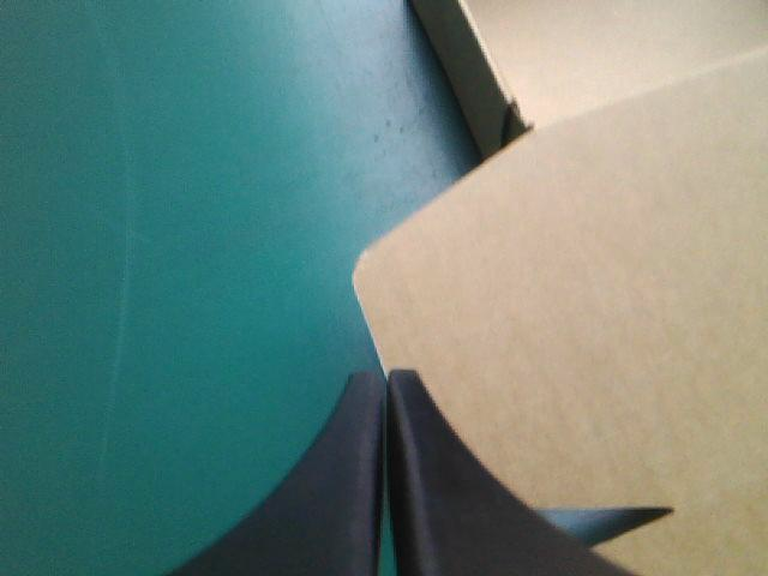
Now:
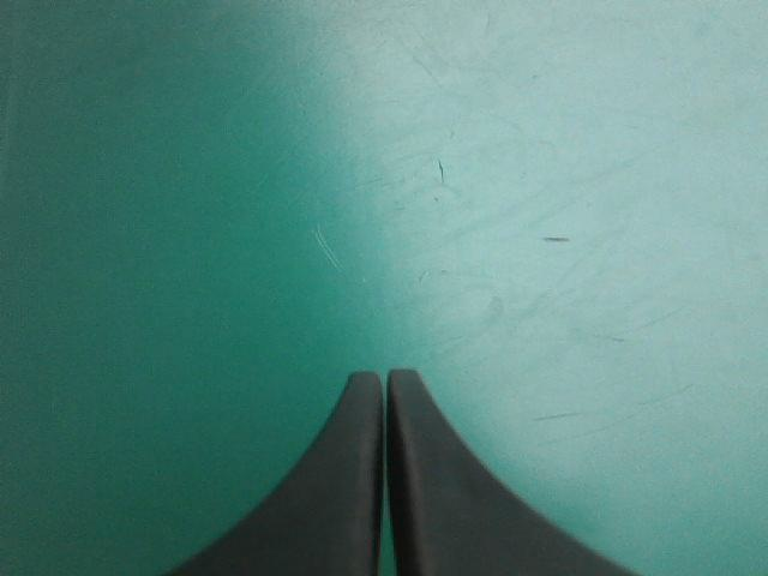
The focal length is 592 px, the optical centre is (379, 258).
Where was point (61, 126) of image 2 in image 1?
[167, 302]
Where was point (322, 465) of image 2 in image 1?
on the gripper
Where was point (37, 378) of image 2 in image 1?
[155, 493]
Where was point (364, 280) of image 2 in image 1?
hidden
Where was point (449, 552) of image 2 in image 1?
on the gripper
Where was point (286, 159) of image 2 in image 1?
[329, 328]
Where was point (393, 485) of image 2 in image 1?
on the gripper
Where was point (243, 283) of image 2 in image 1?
[300, 421]
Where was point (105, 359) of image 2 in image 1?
[203, 478]
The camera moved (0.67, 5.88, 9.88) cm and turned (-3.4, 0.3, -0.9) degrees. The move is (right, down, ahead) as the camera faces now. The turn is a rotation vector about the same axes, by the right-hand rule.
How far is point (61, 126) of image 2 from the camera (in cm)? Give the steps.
Same point in image 1: (167, 302)
Lens distortion: small
Corrected for the turn = (167, 302) rotated by (3.4, -0.3, 0.9) degrees = (164, 263)
Parallax in y = 263 - 126 = 137 px
Pixels from centre = 263 - 258 = 5 px
Depth = (focal length × move down - pixels from centre × move ahead) / parallax = (592 × 5.88 - 5 × 9.88) / 137 = (3480.96 - 49.4) / 137 = 3431.56 / 137 = 25.0 cm
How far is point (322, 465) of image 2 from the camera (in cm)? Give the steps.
Same point in image 1: it moves with the camera, so can't triangulate
Depth ≈ 8.2 cm
